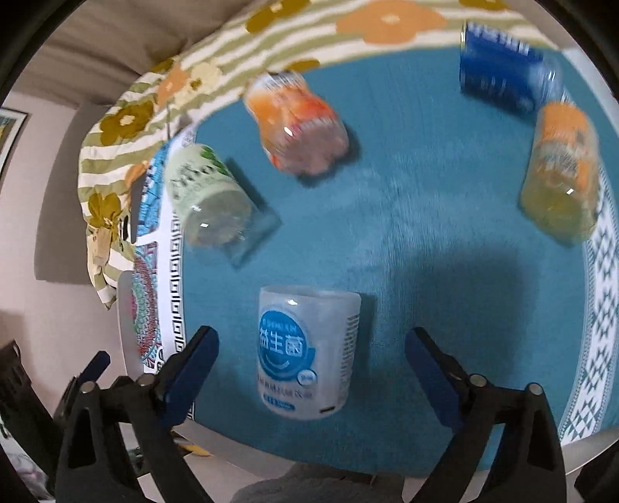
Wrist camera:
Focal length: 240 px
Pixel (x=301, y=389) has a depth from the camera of 11 cm.
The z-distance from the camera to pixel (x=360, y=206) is 16 cm.
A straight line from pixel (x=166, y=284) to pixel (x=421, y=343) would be 28 cm long.
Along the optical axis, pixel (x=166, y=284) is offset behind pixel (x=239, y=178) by 4 cm.
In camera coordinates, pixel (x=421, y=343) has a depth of 9 cm.
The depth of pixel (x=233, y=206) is 17 cm.
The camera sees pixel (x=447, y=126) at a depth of 14 cm.
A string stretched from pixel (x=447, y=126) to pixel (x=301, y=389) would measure 21 cm.
